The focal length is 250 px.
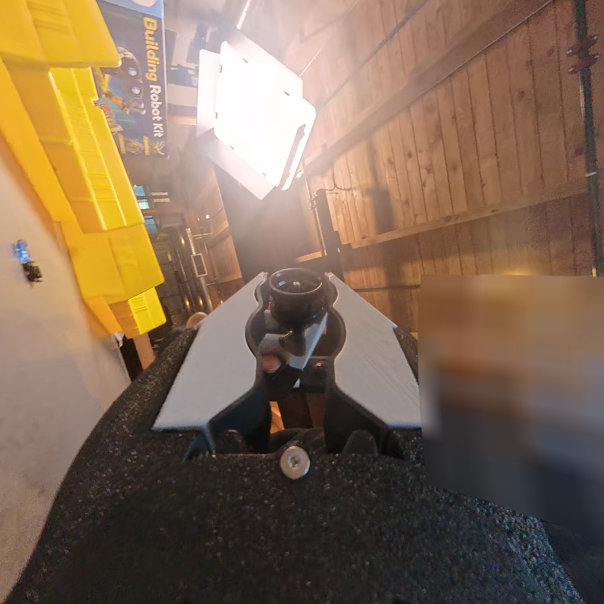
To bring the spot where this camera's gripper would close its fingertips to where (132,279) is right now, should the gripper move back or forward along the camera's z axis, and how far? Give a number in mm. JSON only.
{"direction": "forward", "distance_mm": 227}

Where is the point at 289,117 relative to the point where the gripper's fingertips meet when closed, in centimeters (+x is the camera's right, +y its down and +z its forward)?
(-2.7, -39.8, 41.2)

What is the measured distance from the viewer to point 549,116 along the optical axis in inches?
70.09

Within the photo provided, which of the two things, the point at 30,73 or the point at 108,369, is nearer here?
the point at 30,73

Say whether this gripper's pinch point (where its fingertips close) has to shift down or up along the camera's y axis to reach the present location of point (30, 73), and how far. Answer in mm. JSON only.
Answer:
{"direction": "up", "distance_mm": 160}

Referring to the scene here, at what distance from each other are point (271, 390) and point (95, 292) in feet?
1.002

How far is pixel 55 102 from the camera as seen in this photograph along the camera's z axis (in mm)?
214

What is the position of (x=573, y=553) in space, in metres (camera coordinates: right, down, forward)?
(0.214, 0.198, 0.199)

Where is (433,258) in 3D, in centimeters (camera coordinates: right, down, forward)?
(141.0, -47.1, 272.0)

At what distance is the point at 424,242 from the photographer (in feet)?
8.981

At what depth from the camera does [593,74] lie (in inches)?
60.59

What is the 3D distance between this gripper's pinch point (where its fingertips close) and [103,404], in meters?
0.273

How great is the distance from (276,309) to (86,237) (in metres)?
0.402

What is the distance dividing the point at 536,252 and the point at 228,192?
3824 millimetres

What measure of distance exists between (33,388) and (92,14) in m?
0.329

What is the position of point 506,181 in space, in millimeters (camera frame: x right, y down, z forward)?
(1667, -983, 2071)

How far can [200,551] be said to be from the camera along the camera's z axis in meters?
0.041

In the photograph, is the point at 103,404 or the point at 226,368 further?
the point at 103,404

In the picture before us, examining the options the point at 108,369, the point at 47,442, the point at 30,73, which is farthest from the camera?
the point at 108,369

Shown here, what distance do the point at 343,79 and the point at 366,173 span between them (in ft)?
3.441

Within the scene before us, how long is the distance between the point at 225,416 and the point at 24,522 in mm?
104

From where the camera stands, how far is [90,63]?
0.211m

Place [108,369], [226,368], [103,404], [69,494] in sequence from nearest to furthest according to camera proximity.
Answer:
[69,494]
[226,368]
[103,404]
[108,369]

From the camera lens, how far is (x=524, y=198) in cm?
187.7

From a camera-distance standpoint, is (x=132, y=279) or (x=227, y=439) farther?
(x=132, y=279)

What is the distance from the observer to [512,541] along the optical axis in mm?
45

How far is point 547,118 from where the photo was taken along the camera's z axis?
1791 mm
